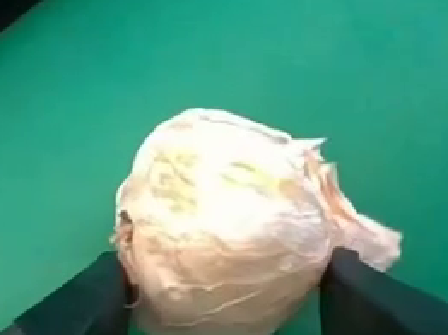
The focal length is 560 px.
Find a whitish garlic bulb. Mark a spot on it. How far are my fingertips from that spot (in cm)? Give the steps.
Where the fingertips would meet: pixel (223, 286), depth: about 11.0 cm
Whitish garlic bulb: pixel (223, 226), depth: about 9.4 cm
Ahead = object depth - fingertip depth = 9.4 - 11.0 = -1.6 cm
Right of the fingertips: about -0.1 cm
Down from the fingertips: about -1.3 cm
Straight-line distance = sqrt(ahead^2 + right^2 + down^2) = sqrt((-1.6)^2 + (-0.1)^2 + (-1.3)^2) = 2.1 cm
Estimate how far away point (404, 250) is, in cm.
12.7
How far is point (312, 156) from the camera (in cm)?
10.8
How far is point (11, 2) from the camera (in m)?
0.133
